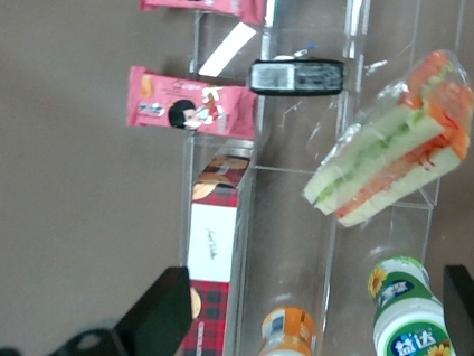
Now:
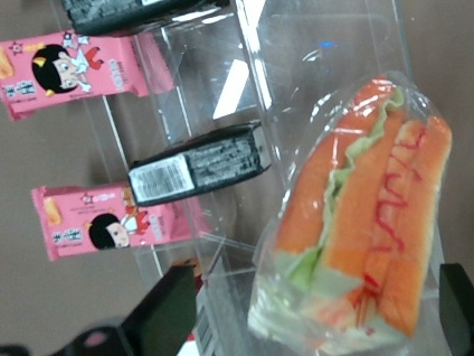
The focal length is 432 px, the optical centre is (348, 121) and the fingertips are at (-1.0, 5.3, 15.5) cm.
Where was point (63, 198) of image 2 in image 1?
[158, 79]
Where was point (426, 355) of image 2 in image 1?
[409, 248]
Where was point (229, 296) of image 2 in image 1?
[252, 185]
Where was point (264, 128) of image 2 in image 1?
[347, 65]
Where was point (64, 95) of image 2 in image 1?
[190, 2]
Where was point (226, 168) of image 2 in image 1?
[319, 82]
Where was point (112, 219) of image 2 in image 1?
[190, 106]
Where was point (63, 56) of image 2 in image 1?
out of view
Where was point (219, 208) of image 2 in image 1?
[262, 126]
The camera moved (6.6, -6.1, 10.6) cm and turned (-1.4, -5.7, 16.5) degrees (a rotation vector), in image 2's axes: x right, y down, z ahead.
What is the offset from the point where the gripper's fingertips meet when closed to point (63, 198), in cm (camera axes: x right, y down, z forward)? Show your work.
Same point in image 1: (158, 79)
Lens distortion: small
Corrected for the turn = (158, 79) rotated by (1.4, 5.7, -16.5) degrees = (201, 118)
Parallax in x = 201 - 63 = 138 px
Pixels from centre = 201 - 348 = -147 px
Depth = (focal length * move right - pixels from centre * move ahead) / parallax = (432 * 6.6 - (-147) * 10.6) / 138 = (2851.2 - (-1558.2)) / 138 = 4409.4 / 138 = 32.0 cm
Right of the camera ≈ -21.4 cm
Down from the camera ≈ 5.8 cm
From the fingertips = (right, down, depth) - fingertips = (-21.4, 5.8, 32.0) - (-1.0, 5.3, 15.5) = (-20.4, 0.5, 16.5) cm
Between the fingers? no
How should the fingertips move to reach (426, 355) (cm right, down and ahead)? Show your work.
Same point in image 1: (409, 248)
Lens distortion: small
Corrected for the turn = (409, 248) rotated by (1.4, 5.7, -16.5) degrees = (485, 210)
Parallax in y = 210 - 355 = -145 px
Pixels from centre = 210 - 121 = 89 px
Depth = (focal length * move down - pixels from centre * move ahead) / parallax = (432 * (-6.1) - 89 * 10.6) / (-145) = (-2635.2 - 943.4) / (-145) = -3578.6 / (-145) = 24.7 cm
Right of the camera = (x - centre x) * depth / focal length = (426 - 348) * 24.7 / 432 = 4.5 cm
Down from the camera = (y - centre y) * depth / focal length = (355 - 121) * 24.7 / 432 = 13.4 cm
From the fingertips = (right, down, depth) - fingertips = (4.5, 13.4, 24.7) - (-1.0, 5.3, 15.5) = (5.5, 8.1, 9.2) cm
Between the fingers? no
